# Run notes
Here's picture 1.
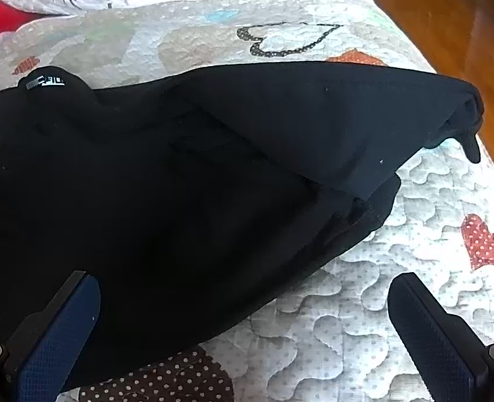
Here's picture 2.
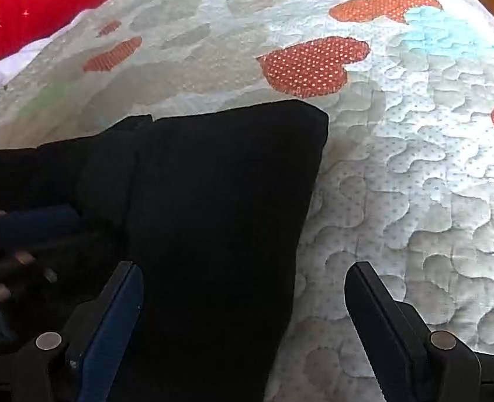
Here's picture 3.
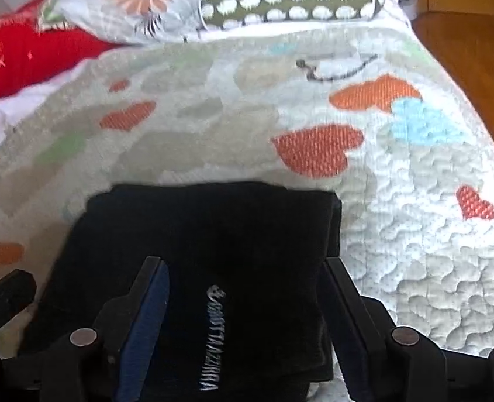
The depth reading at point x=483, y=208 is 27.0 centimeters.
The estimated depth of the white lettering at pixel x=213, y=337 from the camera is 18.6 centimeters.
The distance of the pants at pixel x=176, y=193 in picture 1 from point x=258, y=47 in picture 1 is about 24.0 centimeters.
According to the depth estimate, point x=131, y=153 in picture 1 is 22.1 centimeters from the camera.
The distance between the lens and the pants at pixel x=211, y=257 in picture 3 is 21.7 centimeters.
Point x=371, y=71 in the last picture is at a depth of 46.4 centimeters.
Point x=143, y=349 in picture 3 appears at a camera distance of 8.5 centimeters.
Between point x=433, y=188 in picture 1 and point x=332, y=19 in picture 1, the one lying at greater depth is point x=332, y=19 in picture 1.
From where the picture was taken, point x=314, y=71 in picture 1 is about 17.5 centimeters away.
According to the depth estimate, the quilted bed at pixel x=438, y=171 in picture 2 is 17.6 centimeters from the camera.
